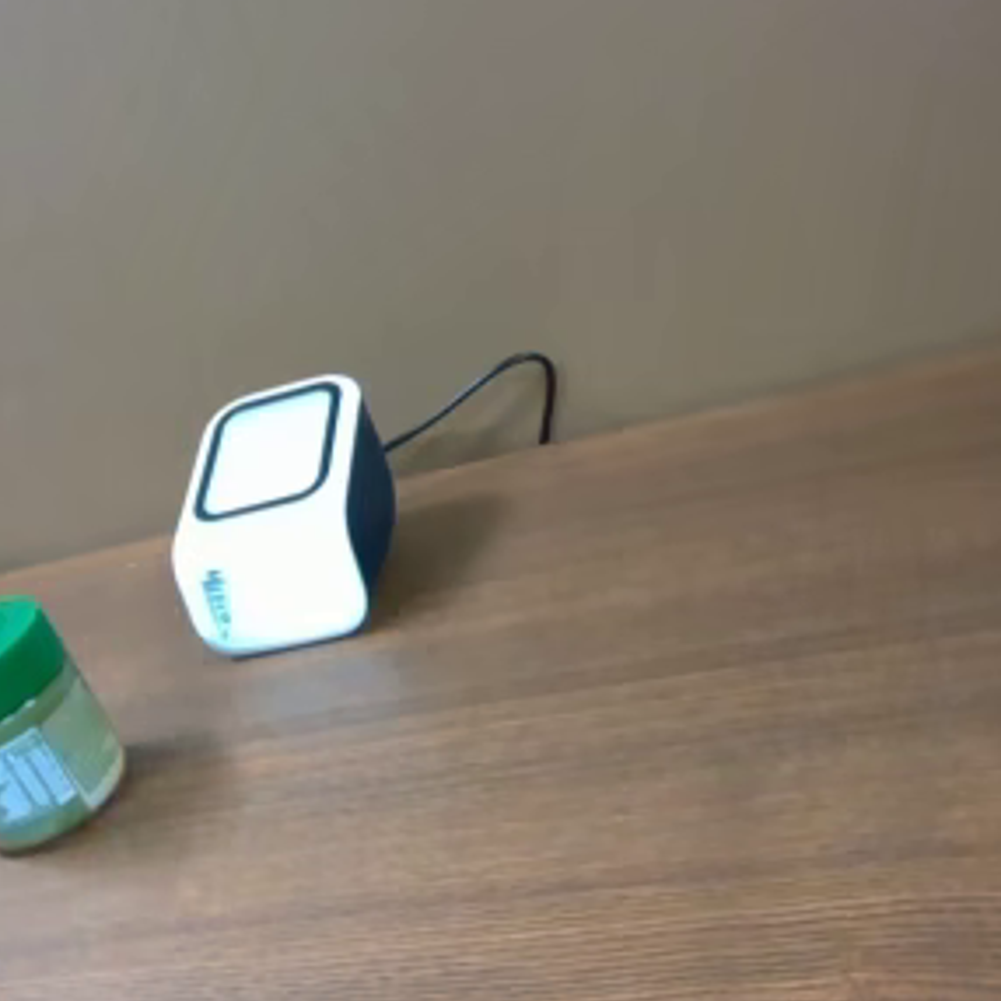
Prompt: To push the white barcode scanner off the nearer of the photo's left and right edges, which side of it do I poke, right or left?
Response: right

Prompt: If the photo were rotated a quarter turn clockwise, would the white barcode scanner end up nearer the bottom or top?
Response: top

